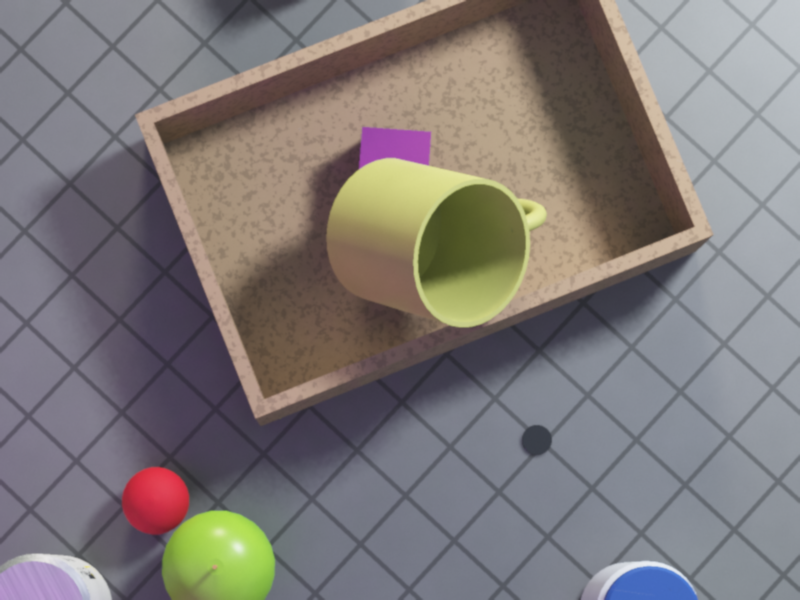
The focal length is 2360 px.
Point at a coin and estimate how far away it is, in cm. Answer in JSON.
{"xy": [536, 439], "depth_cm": 149.7}
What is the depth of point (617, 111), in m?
1.522
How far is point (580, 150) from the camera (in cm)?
151.8
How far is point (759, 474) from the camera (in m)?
1.499
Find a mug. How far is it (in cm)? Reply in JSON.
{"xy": [453, 246], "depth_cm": 146.5}
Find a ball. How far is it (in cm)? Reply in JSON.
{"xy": [155, 500], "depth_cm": 144.9}
